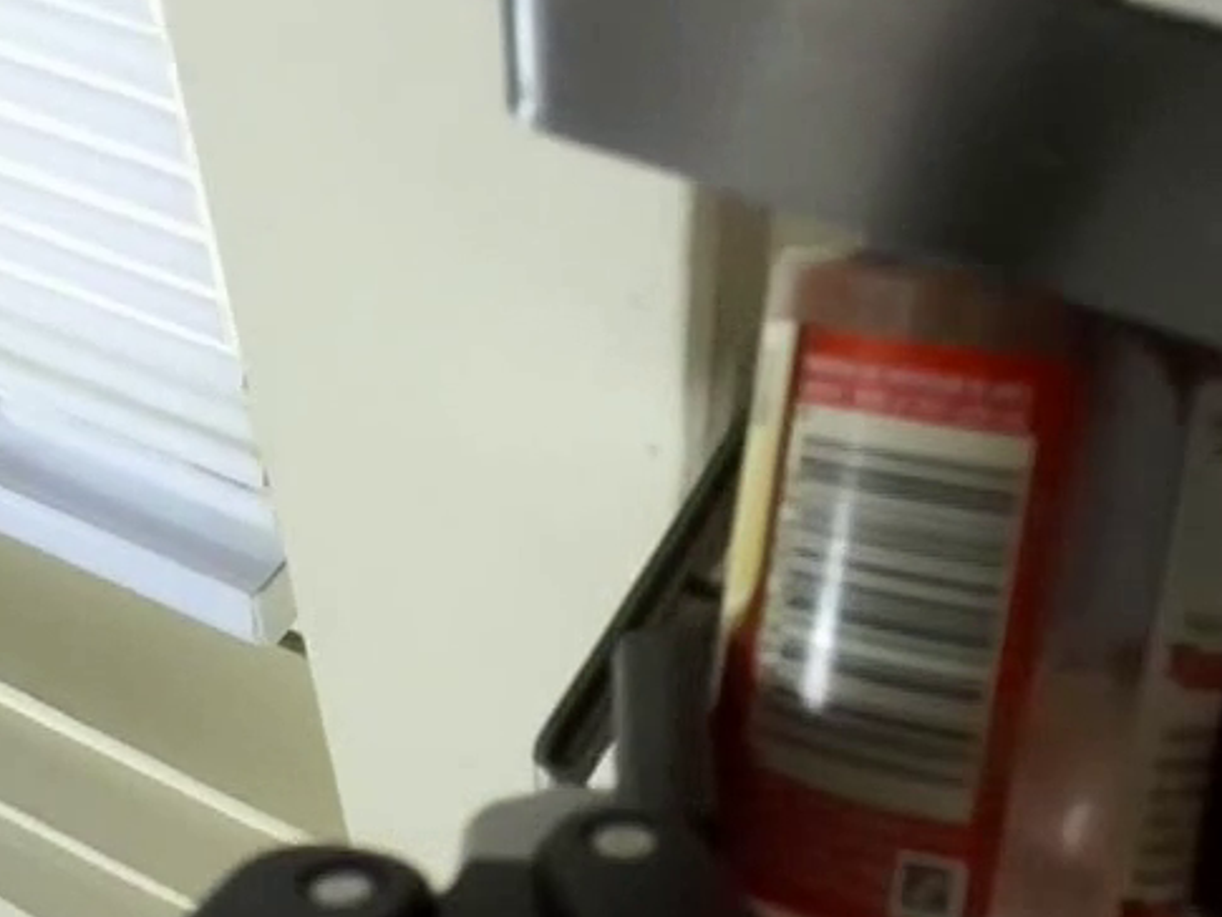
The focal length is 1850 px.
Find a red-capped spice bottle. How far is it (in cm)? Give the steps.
Position in the image: (999, 492)
Edges: (723, 656), (1205, 753)
Size in the image = sqrt((1205 - 723)^2 + (753 - 656)^2) = 492 px
Real size: about 3.8 cm
Depth = focal length * real size / size in the image = 1850 * 3.8 / 492 = 14.3 cm
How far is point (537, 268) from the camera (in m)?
0.270
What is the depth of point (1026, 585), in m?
0.140
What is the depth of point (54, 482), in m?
0.602
